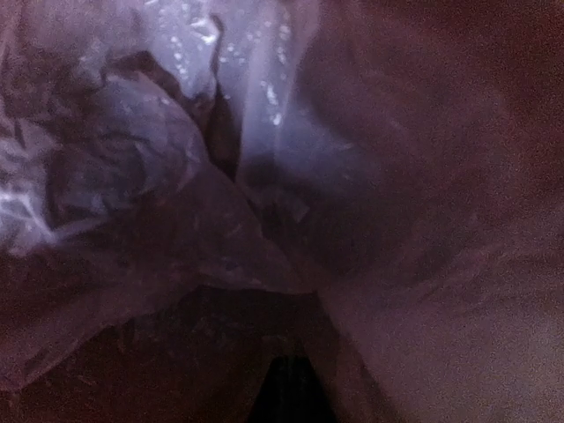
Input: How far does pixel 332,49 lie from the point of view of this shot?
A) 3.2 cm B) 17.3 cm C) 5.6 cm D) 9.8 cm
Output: D)
